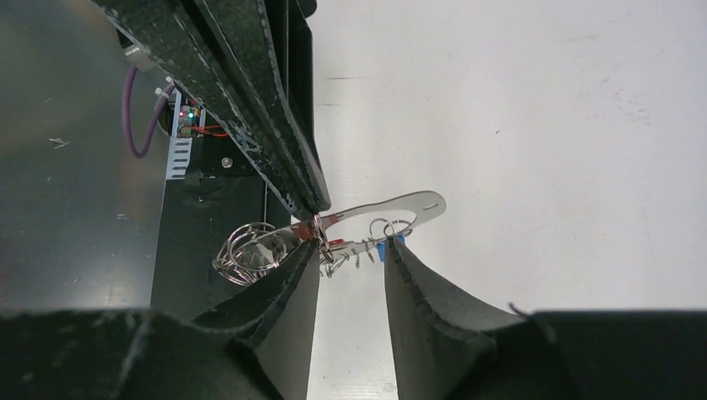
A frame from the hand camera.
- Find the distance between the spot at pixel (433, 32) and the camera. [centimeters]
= 51.7
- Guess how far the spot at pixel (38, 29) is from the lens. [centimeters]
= 51.9
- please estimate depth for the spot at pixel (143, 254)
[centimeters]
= 43.6
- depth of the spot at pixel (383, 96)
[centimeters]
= 49.0
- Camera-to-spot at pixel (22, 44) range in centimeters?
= 51.3
